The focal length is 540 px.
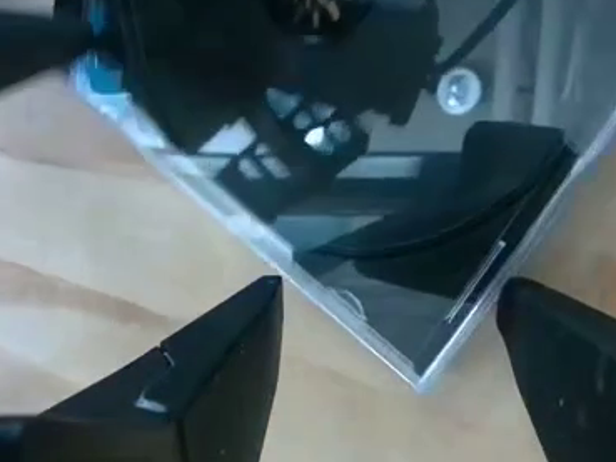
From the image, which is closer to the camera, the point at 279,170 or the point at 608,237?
the point at 608,237

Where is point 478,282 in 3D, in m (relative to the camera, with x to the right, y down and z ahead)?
(0.034, 0.010, 0.107)

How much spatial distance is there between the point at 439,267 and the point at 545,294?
0.082 feet

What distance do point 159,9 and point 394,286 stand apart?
0.09 meters

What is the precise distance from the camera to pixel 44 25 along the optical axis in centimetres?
15.2

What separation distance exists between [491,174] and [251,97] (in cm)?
6.0

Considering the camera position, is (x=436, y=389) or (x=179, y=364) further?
(x=436, y=389)

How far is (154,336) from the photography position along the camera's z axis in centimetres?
18.9

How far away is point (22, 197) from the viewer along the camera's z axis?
0.737 ft

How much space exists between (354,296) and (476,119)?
0.05m

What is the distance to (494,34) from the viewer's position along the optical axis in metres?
0.09

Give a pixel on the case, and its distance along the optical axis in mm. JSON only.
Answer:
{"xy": [428, 369], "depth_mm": 120}

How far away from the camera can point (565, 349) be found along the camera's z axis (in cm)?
7.8

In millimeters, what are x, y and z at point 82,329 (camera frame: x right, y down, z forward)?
(-87, 38, 218)

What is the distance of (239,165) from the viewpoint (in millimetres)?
135

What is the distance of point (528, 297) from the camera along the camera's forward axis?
90 millimetres

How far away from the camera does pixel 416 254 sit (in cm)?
11.3
